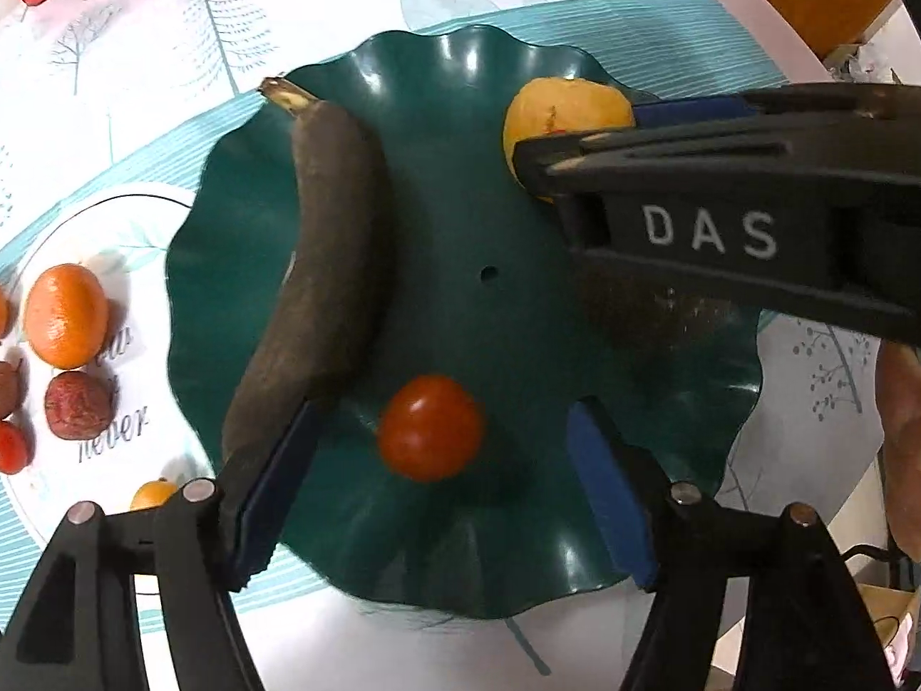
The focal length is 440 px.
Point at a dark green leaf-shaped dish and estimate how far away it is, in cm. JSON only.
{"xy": [485, 309], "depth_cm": 16.2}
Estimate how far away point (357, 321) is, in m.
0.14
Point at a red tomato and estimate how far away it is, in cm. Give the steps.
Location: (430, 434)
Edge pixels: (394, 395), (465, 467)
Apparent span = √((465 - 394)² + (467 - 395)²) = 101 px
Actual span ≈ 3.1 cm
Distance = focal length · actual span / apparent span = 440 · 3.1 / 101 = 13.5 cm
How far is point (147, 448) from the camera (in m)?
0.15
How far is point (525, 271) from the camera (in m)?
0.17
